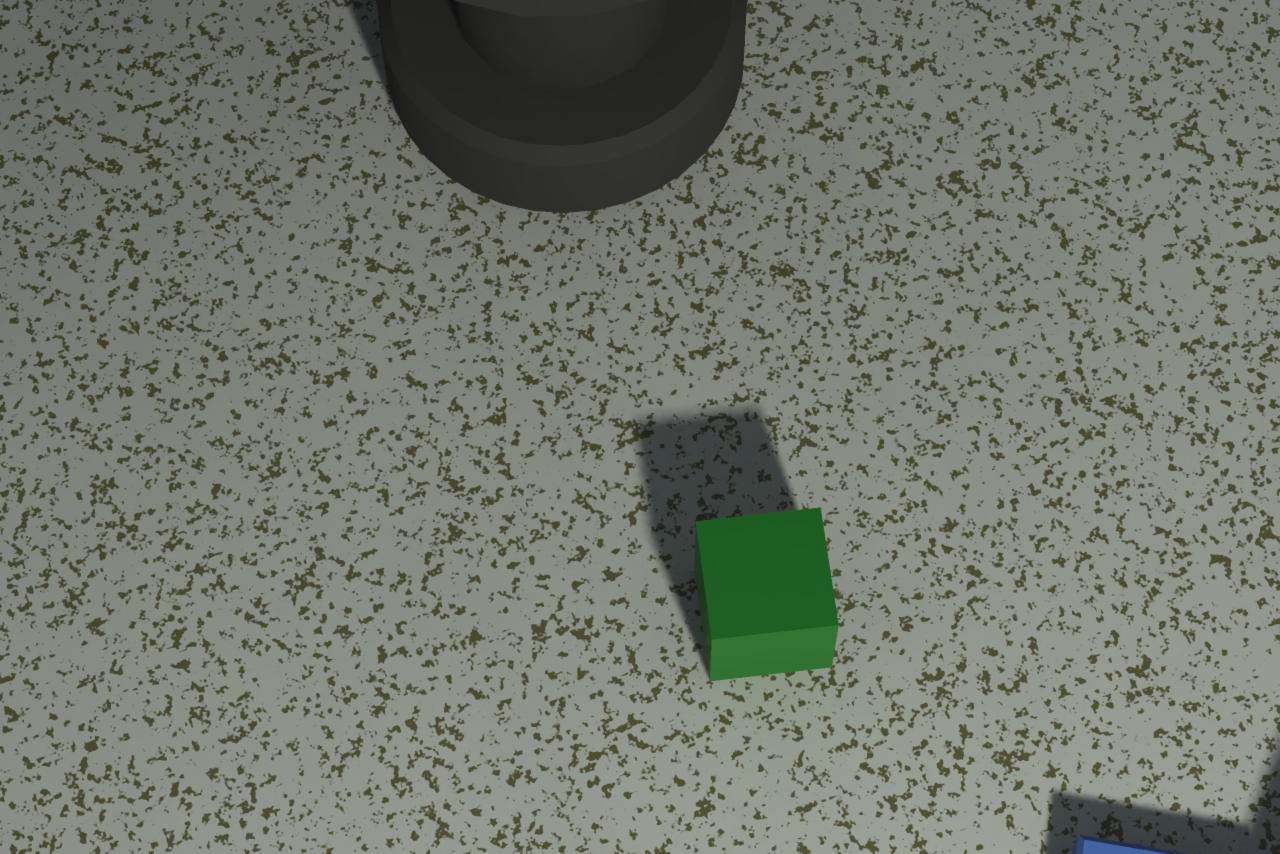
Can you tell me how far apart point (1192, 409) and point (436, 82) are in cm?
22.3

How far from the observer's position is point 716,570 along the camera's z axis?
0.769m

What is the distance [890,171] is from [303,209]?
165 mm

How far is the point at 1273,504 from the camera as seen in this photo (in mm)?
811

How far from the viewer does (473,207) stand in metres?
0.848

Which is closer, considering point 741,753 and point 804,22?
point 741,753

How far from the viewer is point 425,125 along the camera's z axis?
831 millimetres

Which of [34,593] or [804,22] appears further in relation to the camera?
[804,22]

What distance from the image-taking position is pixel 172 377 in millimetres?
827

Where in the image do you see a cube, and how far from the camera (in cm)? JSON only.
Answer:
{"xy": [765, 594], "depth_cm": 76.7}

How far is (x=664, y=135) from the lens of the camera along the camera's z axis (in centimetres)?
82.1

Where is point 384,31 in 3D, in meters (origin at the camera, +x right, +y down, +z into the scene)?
(-0.070, -0.109, 0.834)

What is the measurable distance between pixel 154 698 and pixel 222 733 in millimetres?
21

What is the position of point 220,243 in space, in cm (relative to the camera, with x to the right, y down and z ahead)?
(-11.7, -5.1, 84.4)

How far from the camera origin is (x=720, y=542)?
0.773 meters

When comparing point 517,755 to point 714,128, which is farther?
point 714,128

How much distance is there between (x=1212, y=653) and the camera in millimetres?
794
